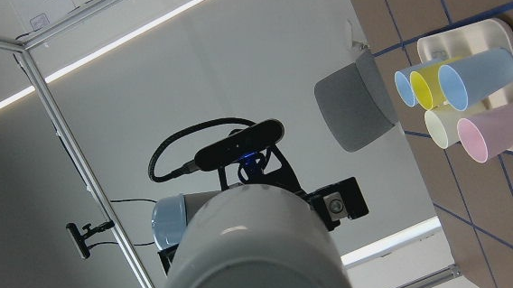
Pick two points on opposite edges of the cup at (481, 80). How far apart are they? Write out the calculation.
Real size ≈ 6.2 cm
Opposite edges: (469, 56), (488, 94)
Size in the image = √((488 − 469)² + (94 − 56)²) = 42 px
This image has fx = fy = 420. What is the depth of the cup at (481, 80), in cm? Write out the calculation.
Distance = focal length × real size / size in the image = 420 × 6.2 / 42 = 62.0 cm
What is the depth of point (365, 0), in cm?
105.9
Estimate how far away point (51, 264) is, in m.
2.556
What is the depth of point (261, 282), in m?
0.125
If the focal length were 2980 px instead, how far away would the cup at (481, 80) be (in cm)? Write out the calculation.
Distance = focal length × real size / size in the image = 2980 × 6.2 / 42 = 439.9 cm
